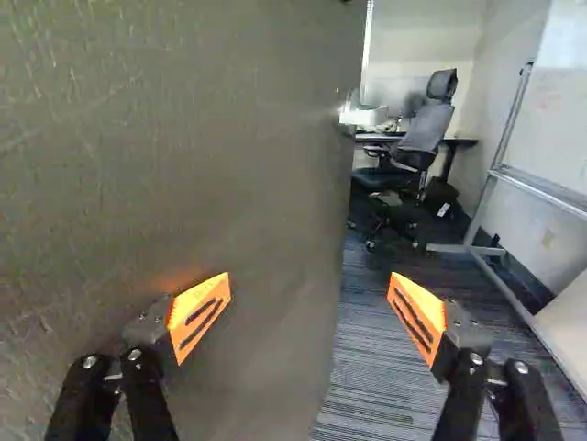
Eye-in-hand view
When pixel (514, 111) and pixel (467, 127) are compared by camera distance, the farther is pixel (467, 127).
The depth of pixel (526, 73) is 110.1 centimeters.
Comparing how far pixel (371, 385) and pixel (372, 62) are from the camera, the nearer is pixel (371, 385).
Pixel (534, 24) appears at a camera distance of 137.2 centimeters.
